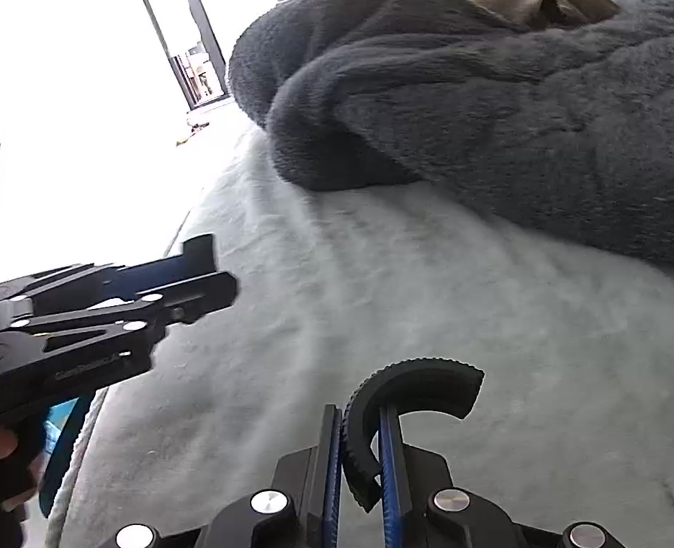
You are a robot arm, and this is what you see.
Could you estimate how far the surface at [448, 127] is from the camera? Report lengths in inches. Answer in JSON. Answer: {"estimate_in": 11}
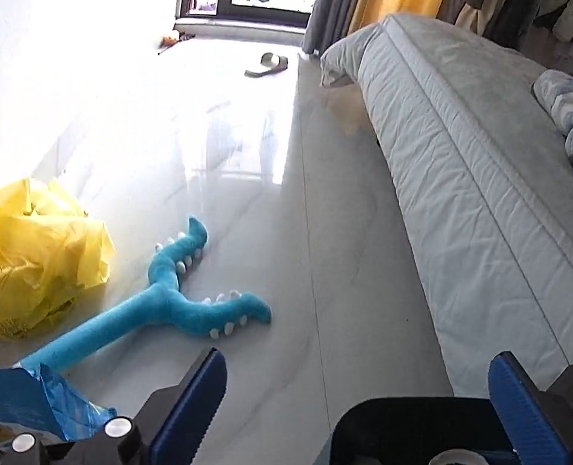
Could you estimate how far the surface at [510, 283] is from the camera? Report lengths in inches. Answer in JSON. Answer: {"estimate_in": 13}
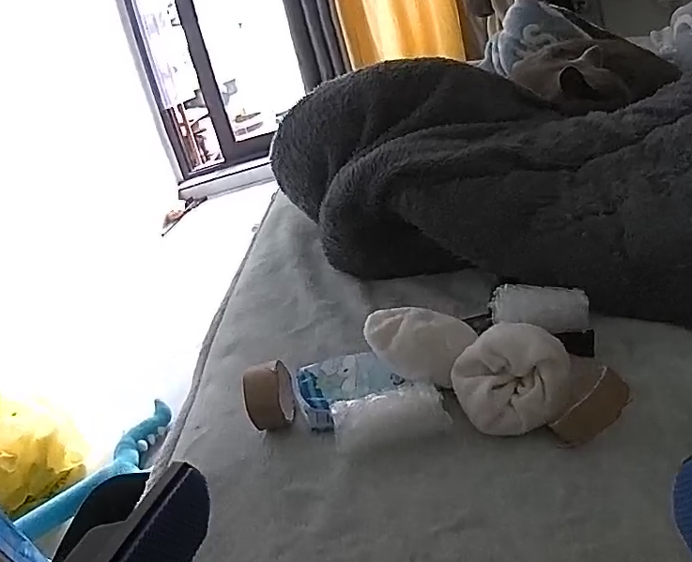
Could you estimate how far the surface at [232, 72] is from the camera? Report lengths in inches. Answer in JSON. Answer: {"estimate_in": 96}
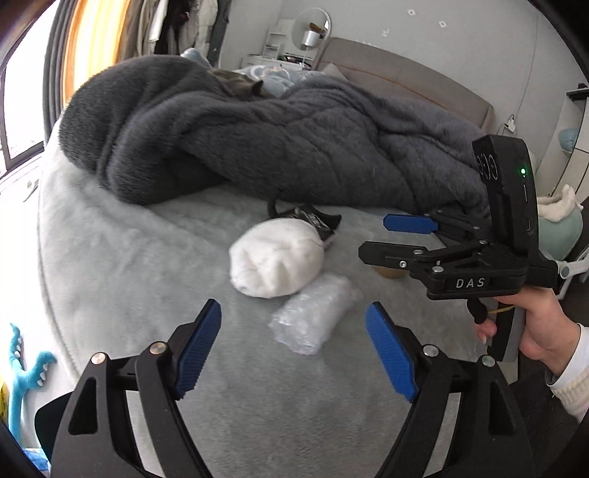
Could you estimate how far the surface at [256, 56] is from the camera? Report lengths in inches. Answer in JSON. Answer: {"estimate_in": 66}
